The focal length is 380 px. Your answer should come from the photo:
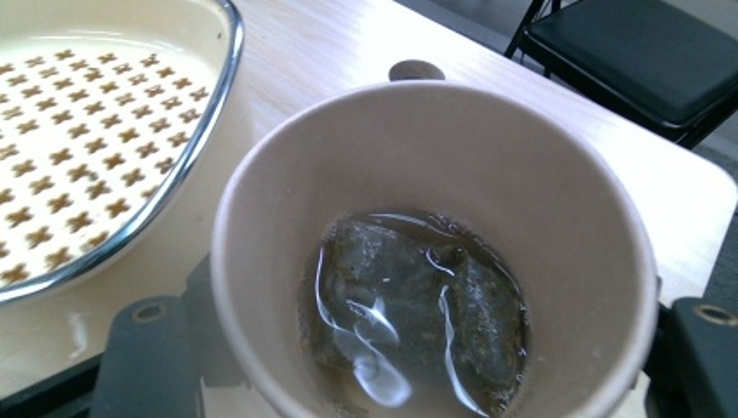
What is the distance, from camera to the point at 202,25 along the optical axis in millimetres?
152

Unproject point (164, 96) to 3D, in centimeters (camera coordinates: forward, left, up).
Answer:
(15.2, 8.2, 4.5)

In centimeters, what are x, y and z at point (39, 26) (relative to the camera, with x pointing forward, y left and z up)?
(16.3, 14.3, 7.9)

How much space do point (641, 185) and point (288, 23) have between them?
337 mm

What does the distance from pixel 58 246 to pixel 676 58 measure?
40.95 inches

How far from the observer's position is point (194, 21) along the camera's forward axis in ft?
0.51

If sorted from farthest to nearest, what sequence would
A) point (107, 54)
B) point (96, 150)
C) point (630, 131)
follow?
point (630, 131) > point (107, 54) > point (96, 150)

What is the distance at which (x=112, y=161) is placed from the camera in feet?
0.43

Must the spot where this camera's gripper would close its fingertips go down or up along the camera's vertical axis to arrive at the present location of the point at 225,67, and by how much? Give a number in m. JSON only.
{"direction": "up", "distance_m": 0.053}

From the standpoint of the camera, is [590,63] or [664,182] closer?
[664,182]

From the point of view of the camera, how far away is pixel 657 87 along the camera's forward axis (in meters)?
0.72

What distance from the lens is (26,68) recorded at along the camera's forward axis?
0.518ft

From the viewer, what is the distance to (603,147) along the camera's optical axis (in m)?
0.29

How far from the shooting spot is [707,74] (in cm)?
75.3

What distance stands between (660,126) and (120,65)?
87.2cm

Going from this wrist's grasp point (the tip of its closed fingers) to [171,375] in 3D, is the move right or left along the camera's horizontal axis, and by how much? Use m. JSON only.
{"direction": "left", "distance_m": 0.037}

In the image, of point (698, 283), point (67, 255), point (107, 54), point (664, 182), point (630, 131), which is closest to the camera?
point (67, 255)

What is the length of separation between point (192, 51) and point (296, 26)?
23.2 centimetres

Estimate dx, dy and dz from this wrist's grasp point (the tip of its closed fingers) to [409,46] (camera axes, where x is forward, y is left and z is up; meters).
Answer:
(0.245, -0.031, 0.160)

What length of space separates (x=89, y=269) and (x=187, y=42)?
0.12 meters

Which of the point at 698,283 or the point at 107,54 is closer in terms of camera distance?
the point at 107,54

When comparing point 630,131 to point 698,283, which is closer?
point 698,283

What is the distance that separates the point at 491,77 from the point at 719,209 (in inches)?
7.70

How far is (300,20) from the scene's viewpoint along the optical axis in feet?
1.22

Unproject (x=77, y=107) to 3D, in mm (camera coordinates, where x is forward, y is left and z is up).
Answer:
(146, 113, 40)

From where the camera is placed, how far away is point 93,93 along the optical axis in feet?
0.49

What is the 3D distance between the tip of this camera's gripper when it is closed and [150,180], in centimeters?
8.6
